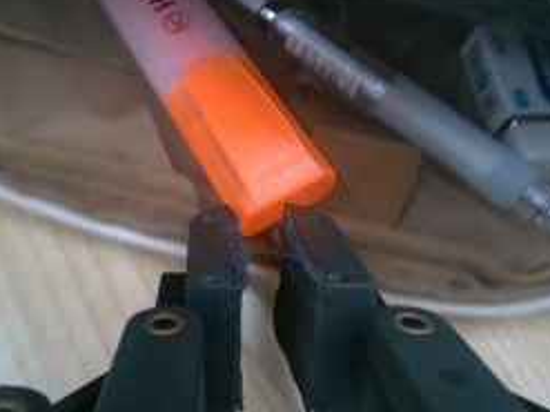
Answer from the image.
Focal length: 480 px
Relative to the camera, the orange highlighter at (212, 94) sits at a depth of 10.0 cm.
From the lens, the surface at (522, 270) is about 11.6 cm away.
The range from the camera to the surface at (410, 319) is 7.4 cm.
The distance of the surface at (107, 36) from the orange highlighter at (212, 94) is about 5.3 cm.
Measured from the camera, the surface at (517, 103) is 12.5 cm away.
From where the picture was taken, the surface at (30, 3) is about 13.2 cm away.
